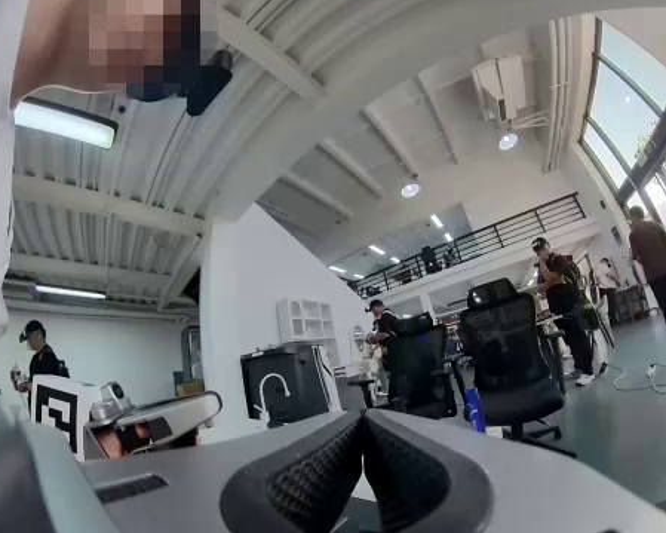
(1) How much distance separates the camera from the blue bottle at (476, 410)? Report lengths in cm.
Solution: 52.8 centimetres
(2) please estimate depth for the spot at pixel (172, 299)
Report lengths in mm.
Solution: 3738 millimetres
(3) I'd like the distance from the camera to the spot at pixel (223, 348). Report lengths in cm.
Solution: 174.3 centimetres
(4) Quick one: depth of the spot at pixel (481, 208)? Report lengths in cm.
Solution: 559.4 centimetres
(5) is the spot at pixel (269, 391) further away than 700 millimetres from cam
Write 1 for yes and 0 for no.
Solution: 1
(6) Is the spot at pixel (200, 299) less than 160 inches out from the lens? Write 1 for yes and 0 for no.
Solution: 1
